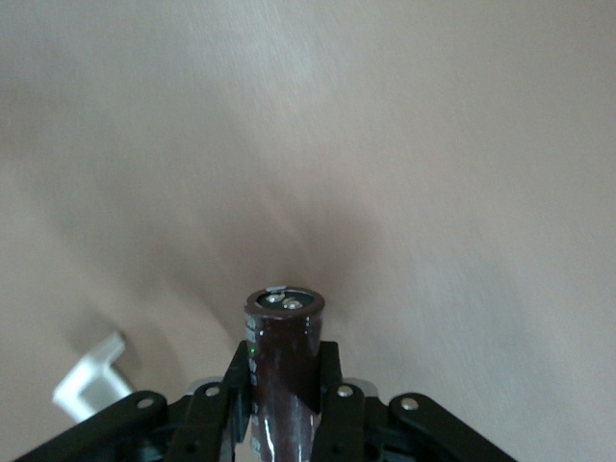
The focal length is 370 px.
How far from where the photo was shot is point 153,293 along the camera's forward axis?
176mm

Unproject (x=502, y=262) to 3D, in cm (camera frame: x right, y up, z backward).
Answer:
(8.5, -1.2, -16.5)

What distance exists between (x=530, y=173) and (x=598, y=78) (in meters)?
0.043

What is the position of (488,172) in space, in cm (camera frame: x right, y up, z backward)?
(7.5, 2.6, -15.7)

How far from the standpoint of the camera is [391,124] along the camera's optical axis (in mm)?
155

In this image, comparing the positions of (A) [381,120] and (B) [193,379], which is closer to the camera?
(A) [381,120]

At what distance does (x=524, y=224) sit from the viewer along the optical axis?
16.1cm

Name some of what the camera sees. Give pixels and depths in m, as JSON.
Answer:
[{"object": "dark brown cylindrical electrolytic capacitor", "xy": [283, 372], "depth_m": 0.129}]

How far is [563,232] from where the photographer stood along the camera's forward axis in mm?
161

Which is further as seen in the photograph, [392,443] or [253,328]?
[253,328]

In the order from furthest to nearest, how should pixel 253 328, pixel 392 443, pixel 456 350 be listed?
pixel 456 350 > pixel 253 328 > pixel 392 443

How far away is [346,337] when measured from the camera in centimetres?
17.6

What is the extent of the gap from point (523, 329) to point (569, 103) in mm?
100

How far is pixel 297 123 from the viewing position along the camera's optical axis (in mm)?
157

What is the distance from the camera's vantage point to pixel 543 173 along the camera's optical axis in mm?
156

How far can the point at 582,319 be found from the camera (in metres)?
0.168

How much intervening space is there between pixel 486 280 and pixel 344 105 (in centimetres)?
9.9

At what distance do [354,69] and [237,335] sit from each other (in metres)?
0.130
